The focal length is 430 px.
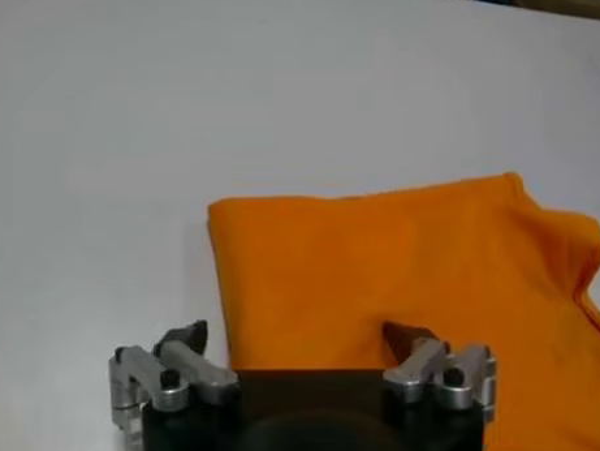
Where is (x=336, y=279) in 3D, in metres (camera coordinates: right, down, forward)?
(0.021, 0.033, 0.259)

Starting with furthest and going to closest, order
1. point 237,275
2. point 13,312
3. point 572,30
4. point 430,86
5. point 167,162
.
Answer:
point 572,30, point 430,86, point 167,162, point 237,275, point 13,312

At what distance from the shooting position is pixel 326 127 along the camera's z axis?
33.6 centimetres

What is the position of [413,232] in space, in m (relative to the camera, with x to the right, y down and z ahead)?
(0.077, 0.005, 0.298)

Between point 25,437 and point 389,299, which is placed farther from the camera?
point 389,299

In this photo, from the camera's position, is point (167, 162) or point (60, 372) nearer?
point (60, 372)

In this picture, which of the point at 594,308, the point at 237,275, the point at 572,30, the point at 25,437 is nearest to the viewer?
the point at 25,437

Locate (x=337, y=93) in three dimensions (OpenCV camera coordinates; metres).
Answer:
(0.031, -0.112, 0.365)

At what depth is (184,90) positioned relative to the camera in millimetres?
310

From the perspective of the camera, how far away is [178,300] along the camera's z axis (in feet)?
0.726

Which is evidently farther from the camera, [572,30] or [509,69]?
[572,30]

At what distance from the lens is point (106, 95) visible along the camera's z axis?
0.929ft

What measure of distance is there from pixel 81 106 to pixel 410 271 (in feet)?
0.786

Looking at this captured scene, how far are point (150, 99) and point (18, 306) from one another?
6.43 inches

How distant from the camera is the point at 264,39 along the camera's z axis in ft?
1.235

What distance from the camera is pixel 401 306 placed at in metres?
0.274

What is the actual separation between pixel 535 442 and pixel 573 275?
130 millimetres

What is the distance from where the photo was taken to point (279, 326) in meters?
0.230

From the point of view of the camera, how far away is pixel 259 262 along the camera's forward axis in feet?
0.813

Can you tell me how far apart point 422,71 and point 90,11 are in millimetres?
304

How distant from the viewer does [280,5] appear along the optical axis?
418 mm

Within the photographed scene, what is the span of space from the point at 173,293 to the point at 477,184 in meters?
0.249

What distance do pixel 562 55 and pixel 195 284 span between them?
569mm
